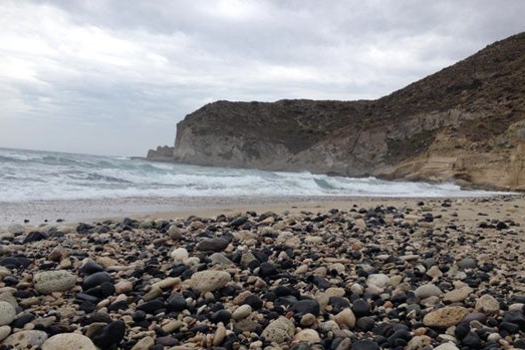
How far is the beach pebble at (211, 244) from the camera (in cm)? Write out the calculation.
Edges: (196, 247), (229, 242)
True size ~ 37.0 cm
Size in pixels = sqrt((229 - 196)**2 + (247 - 242)**2) = 33 px
Focal length ~ 420 px
Distance from the camera = focal length * true size / size in pixels = 420 * 37.0 / 33 = 470.9 cm
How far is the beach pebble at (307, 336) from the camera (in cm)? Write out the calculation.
Edges: (293, 337), (321, 339)
True size ~ 17.8 cm
Size in pixels = sqrt((321 - 293)**2 + (339 - 337)**2) = 28 px
Distance from the camera = focal length * true size / size in pixels = 420 * 17.8 / 28 = 267.0 cm
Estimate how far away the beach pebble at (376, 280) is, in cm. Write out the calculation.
Edges: (367, 278), (389, 282)
True size ~ 19.7 cm
Size in pixels = sqrt((389 - 367)**2 + (282 - 278)**2) = 22 px
Distance from the camera = focal length * true size / size in pixels = 420 * 19.7 / 22 = 376.1 cm
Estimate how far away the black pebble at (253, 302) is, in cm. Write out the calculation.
Edges: (245, 298), (261, 307)
True size ~ 14.2 cm
Size in pixels = sqrt((261 - 245)**2 + (307 - 298)**2) = 18 px
Distance from the camera = focal length * true size / size in pixels = 420 * 14.2 / 18 = 331.3 cm
